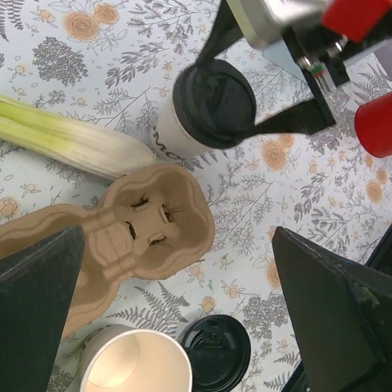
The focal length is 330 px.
Question: how far do I still have to push forward to be even with the cardboard cup carrier near column 180, row 201
[A] 133 mm [B] 69 mm [C] 258 mm [D] 36 mm
Answer: A

Question: Identify whether the leek near column 47, row 134 is left or right of the gripper in the image.
[A] left [B] right
Answer: A

Question: In gripper-forward terms, how far away is the leek near column 47, row 134 from the tips?
[A] 88 mm [B] 175 mm [C] 22 mm [D] 44 mm
Answer: B

